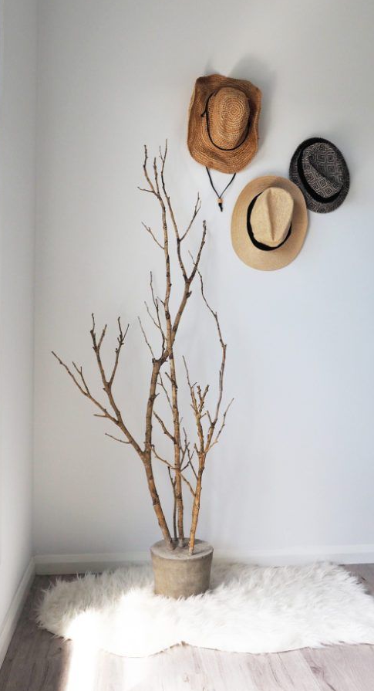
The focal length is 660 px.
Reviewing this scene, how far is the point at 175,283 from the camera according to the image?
2.70 m

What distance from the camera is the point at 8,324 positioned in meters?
2.06

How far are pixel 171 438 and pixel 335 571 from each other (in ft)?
2.91

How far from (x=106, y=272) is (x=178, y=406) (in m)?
0.62

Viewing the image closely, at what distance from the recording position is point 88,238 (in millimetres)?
2659

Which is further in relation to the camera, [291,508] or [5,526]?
[291,508]

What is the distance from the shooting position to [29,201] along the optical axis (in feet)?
8.20

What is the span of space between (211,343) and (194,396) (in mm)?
234

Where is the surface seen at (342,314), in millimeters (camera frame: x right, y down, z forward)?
(667, -132, 2831)

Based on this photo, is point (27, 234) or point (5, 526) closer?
point (5, 526)

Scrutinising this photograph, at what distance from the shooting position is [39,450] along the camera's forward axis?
8.70 ft

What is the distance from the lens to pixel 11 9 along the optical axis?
2.04m

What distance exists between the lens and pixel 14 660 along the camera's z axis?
1.93 meters

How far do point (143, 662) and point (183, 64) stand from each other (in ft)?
7.28

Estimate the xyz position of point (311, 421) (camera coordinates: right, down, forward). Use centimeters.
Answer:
(53, 33, 282)

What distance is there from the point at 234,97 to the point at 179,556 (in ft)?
5.66

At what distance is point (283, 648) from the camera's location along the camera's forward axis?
2.03 metres

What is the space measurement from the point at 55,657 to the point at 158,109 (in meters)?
2.04

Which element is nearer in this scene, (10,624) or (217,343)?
(10,624)

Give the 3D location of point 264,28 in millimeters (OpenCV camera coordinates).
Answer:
(320, -1314, 2744)

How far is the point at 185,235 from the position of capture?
2.53 m
